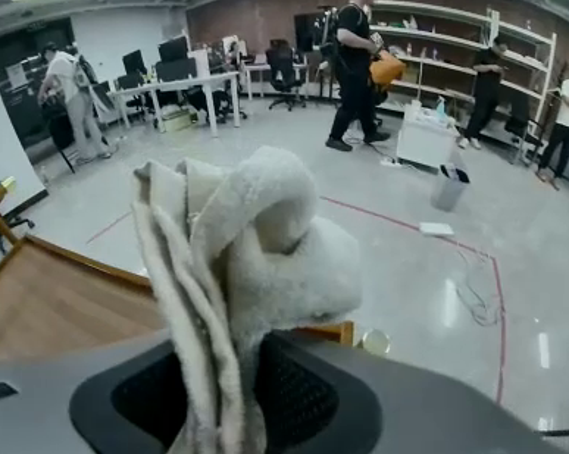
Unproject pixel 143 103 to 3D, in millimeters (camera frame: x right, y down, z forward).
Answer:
(-2597, -2399, 3317)

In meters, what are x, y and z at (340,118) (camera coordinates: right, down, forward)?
(0.584, -1.066, 2.096)

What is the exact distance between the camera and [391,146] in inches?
95.02

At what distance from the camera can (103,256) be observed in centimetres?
109.1

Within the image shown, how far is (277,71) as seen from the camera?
324.3cm

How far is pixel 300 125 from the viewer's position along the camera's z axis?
2.93 metres

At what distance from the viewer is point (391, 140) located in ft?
8.43

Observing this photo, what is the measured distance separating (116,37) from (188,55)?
3.32 m

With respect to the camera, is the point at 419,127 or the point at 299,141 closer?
the point at 419,127

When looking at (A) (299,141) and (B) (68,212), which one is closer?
(B) (68,212)

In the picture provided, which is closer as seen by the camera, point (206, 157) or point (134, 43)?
point (206, 157)

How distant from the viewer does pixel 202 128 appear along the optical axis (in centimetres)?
295.7

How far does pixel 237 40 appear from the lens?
269.3 centimetres

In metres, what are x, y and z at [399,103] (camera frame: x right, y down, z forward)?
(2.028, -2.049, 3.416)

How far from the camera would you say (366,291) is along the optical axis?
1.03m

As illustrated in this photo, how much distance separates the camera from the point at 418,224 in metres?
1.41

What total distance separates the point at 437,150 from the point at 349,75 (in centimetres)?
100.3

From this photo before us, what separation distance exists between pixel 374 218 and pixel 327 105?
3.36m

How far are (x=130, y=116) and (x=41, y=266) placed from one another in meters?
5.40

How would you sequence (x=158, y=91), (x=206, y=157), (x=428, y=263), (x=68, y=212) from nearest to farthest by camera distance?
(x=428, y=263) → (x=68, y=212) → (x=206, y=157) → (x=158, y=91)

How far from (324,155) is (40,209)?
301.4 cm

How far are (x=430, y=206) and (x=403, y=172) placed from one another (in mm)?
496

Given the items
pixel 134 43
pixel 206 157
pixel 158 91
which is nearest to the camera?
pixel 206 157
